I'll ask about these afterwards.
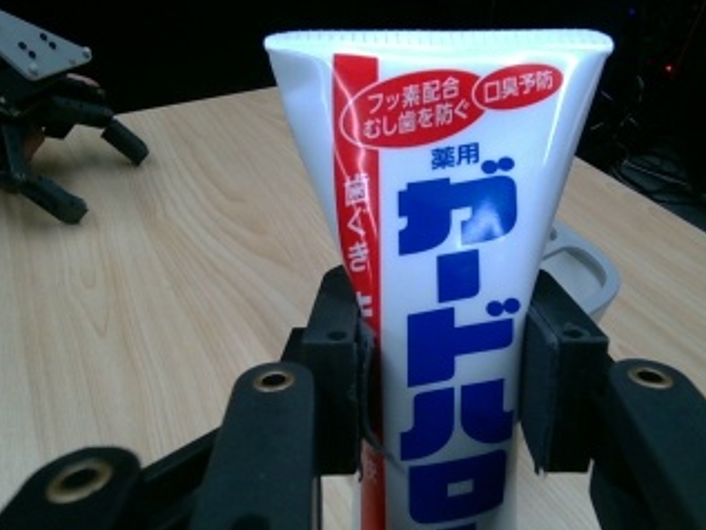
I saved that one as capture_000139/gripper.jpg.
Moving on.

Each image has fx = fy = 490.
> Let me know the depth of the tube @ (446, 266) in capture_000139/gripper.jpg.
7.7 cm
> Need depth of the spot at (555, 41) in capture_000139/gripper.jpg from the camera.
6.8 cm
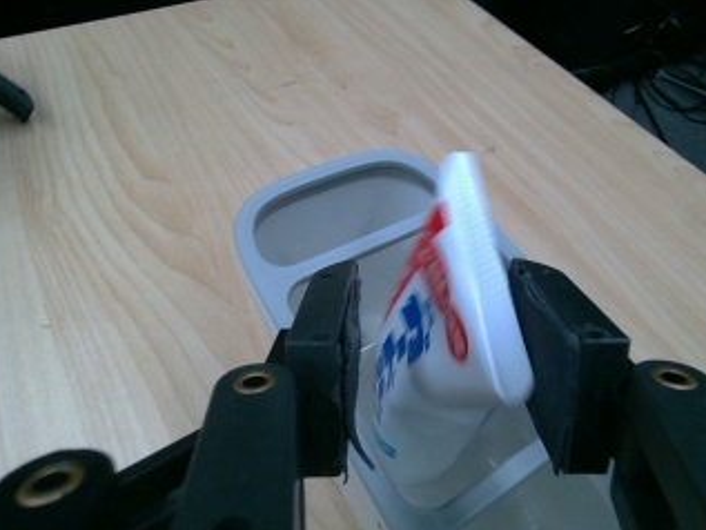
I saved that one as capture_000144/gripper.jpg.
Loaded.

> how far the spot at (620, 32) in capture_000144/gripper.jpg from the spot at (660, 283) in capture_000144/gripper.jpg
148.2 cm
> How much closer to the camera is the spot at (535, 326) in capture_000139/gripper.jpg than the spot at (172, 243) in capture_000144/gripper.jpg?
22.0 cm
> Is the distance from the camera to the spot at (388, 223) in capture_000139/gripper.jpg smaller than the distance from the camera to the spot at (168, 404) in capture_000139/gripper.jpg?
yes
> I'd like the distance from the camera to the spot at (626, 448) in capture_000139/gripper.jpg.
5.9 cm
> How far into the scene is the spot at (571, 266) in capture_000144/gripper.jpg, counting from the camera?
28.9 cm
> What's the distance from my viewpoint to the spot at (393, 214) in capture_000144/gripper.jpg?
18.2 cm
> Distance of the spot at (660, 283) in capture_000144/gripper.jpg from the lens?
28.1 cm
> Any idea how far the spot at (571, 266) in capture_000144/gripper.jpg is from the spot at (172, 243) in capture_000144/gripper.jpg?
24.2 cm
